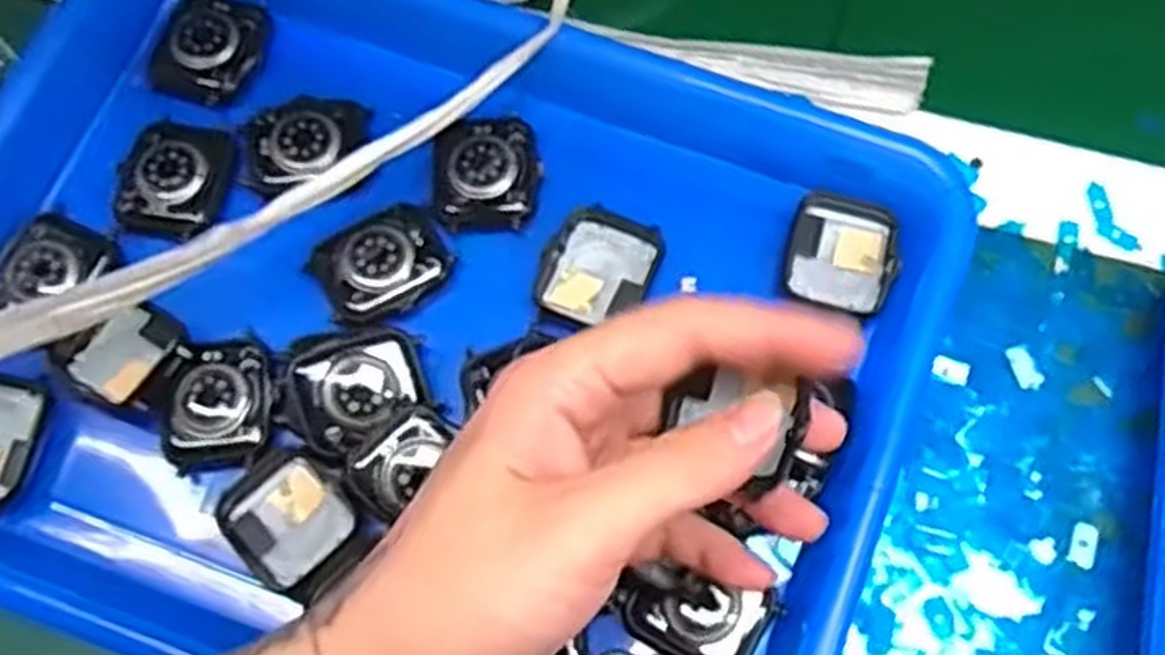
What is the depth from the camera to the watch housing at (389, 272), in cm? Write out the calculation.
Edge pixels: (327, 299), (440, 234)
Real size parallel to the image plane: about 4.6 cm
Size in the image = sqrt((440 - 327)^2 + (299 - 234)^2) = 130 px
Focal length: about 1070 px
Depth = focal length * real size / size in the image = 1070 * 4.6 / 130 = 37.9 cm
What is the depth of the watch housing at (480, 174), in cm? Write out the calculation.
Edge pixels: (486, 118), (486, 231)
Real size parallel to the image plane: about 4.1 cm
Size in the image = 231 - 118 = 113 px
Depth = focal length * real size / size in the image = 1070 * 4.1 / 113 = 38.8 cm
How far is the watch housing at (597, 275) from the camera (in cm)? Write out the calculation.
Edge pixels: (618, 215), (575, 326)
Real size parallel to the image plane: about 4.2 cm
Size in the image = sqrt((618 - 575)^2 + (326 - 215)^2) = 119 px
Depth = focal length * real size / size in the image = 1070 * 4.2 / 119 = 37.8 cm
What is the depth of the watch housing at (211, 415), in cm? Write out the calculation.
Edge pixels: (219, 342), (219, 469)
Real size parallel to the image plane: about 4.3 cm
Size in the image = 469 - 342 = 127 px
Depth = focal length * real size / size in the image = 1070 * 4.3 / 127 = 36.2 cm
